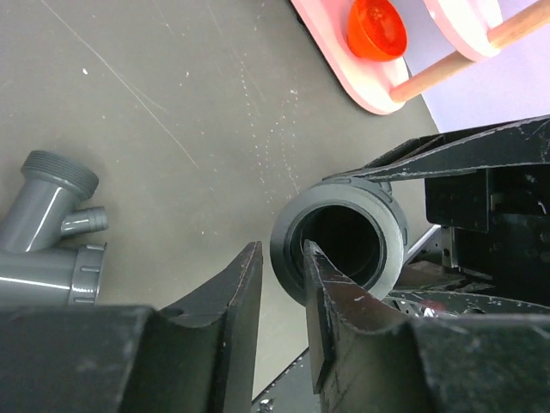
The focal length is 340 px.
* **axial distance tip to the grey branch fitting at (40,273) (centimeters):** 4
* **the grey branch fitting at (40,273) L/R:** left
